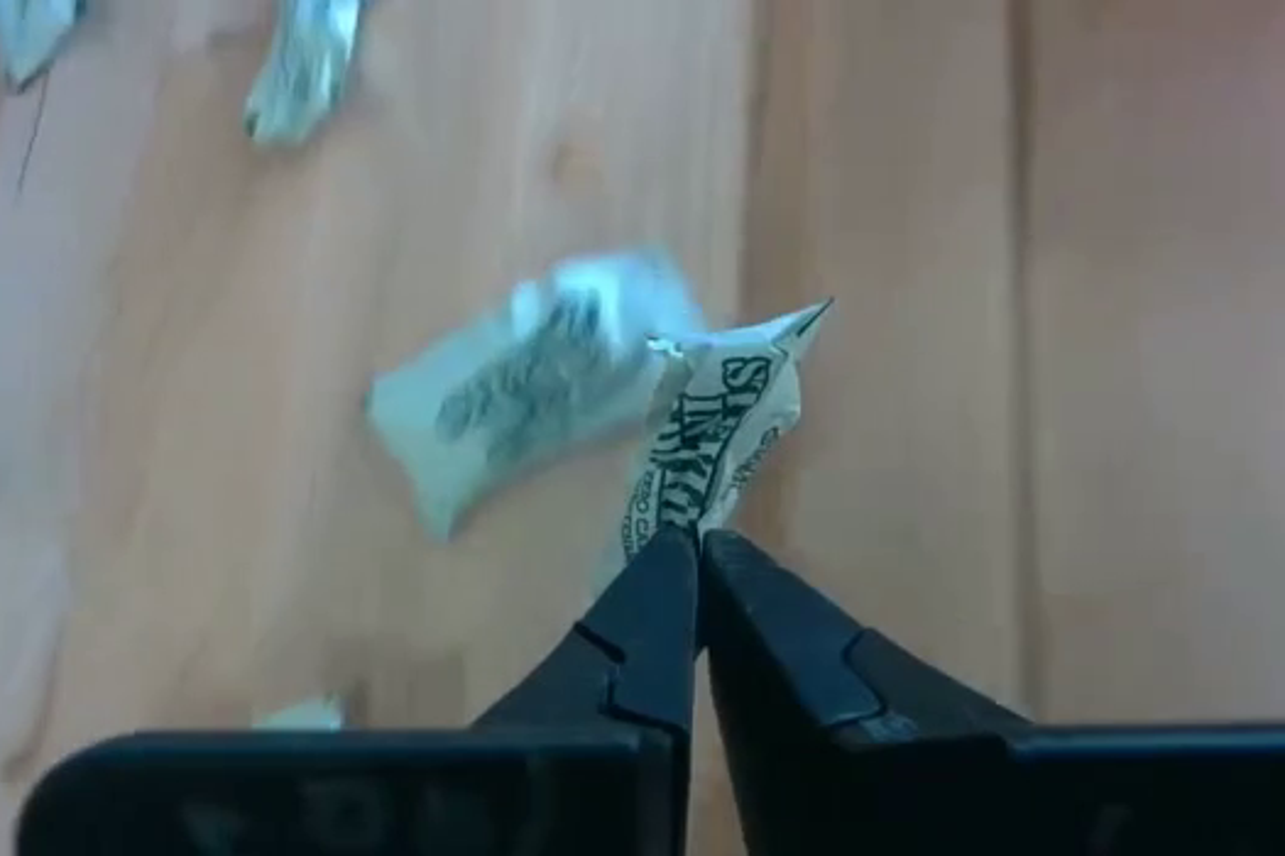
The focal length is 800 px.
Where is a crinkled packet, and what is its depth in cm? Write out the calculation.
Position in the image: (532, 382)
Endpoints: (400, 460), (687, 291)
Span in the image = sqrt((687 - 400)**2 + (460 - 291)**2) = 333 px
Real span ~ 5.8 cm
Depth = focal length * real span / span in the image = 800 * 5.8 / 333 = 13.9 cm
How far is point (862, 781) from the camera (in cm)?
5.5
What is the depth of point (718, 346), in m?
0.113
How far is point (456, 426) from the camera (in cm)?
13.6
